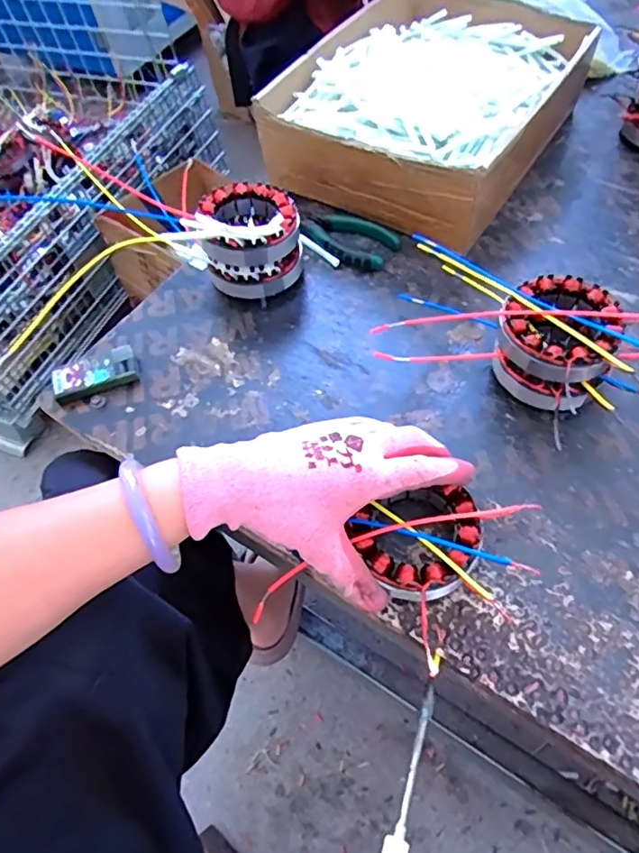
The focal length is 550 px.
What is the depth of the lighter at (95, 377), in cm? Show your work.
Edge pixels: (52, 389), (137, 361)
True span: about 7.5 cm
Span in pixels = sqrt((137 - 52)^2 + (389 - 361)^2) = 89 px
Depth = focal length * true span / span in pixels = 550 * 7.5 / 89 = 46.3 cm
